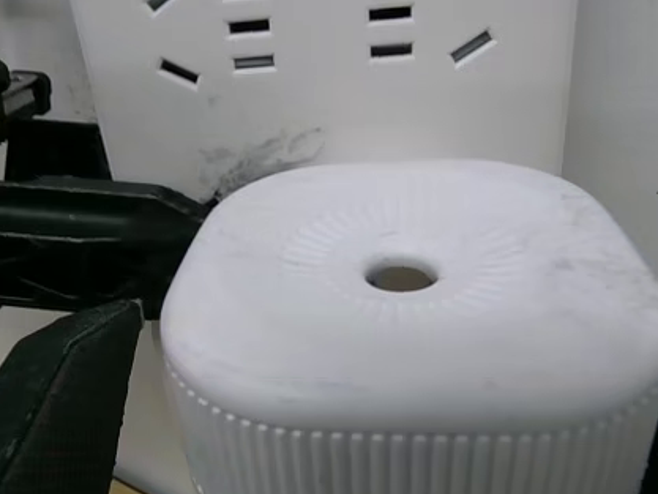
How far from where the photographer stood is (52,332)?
78mm

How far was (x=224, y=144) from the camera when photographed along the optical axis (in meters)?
0.120

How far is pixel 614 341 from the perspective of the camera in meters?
0.066

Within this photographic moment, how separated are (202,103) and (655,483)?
0.313 feet

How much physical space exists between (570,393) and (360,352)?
2.1cm

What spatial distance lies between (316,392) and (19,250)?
7.4 cm

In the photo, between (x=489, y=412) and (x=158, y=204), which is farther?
(x=158, y=204)

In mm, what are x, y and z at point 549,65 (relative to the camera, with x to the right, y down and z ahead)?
(38, -31, 108)

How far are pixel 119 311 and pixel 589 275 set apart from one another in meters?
0.065

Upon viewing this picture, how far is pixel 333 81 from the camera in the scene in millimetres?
112

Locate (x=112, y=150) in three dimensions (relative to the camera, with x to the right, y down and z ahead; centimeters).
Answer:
(-4.5, -2.0, 12.7)

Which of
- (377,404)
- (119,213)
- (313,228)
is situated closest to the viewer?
(377,404)

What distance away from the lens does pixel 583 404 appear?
0.062 metres

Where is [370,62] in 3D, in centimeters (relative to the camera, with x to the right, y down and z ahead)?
(0.7, -3.2, 10.9)

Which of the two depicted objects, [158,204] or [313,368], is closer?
[313,368]

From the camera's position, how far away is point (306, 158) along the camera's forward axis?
0.118m

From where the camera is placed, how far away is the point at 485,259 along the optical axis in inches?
3.00

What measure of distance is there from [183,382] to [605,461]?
4.6 centimetres

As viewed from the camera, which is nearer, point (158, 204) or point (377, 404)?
point (377, 404)

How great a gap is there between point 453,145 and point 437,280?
4.6 centimetres

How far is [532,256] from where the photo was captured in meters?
0.076

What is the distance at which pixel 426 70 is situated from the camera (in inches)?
4.30

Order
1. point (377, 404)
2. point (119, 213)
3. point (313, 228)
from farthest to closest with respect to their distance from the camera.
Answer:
1. point (119, 213)
2. point (313, 228)
3. point (377, 404)
